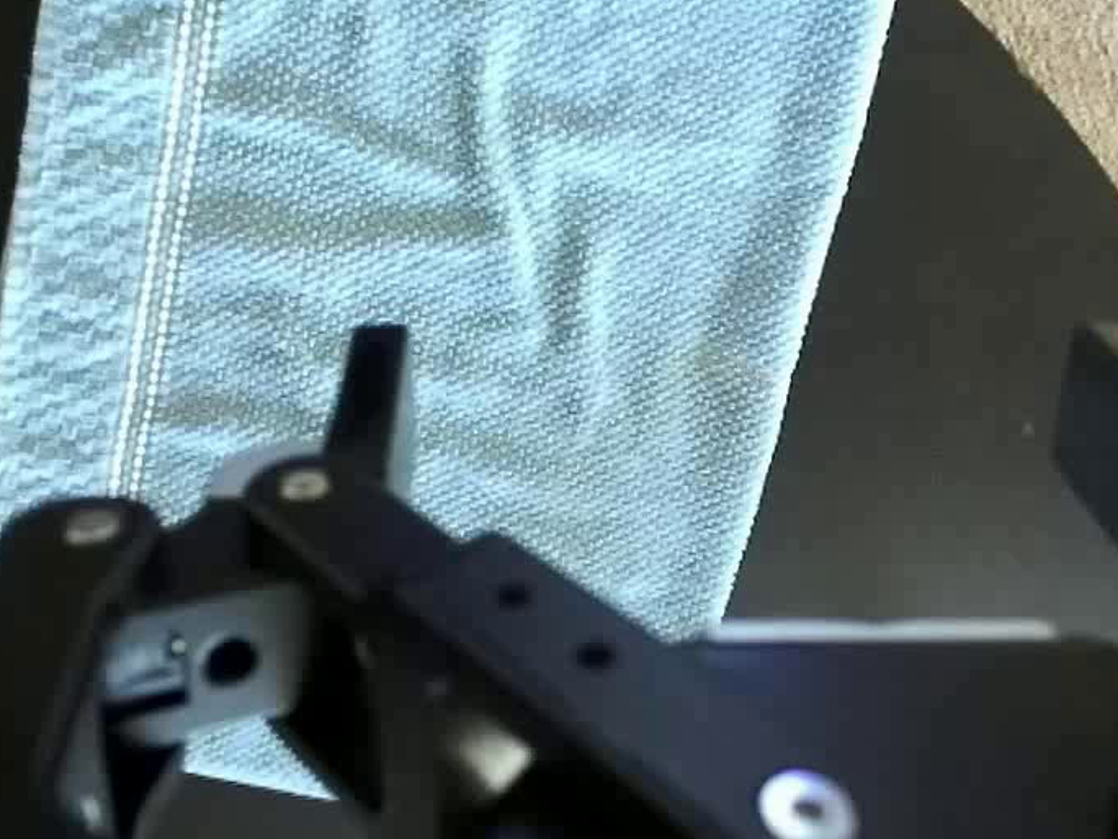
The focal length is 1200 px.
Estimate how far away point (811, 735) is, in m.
0.08
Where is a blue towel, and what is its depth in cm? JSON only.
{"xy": [450, 85], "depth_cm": 49.3}
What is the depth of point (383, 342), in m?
0.15
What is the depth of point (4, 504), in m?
0.52
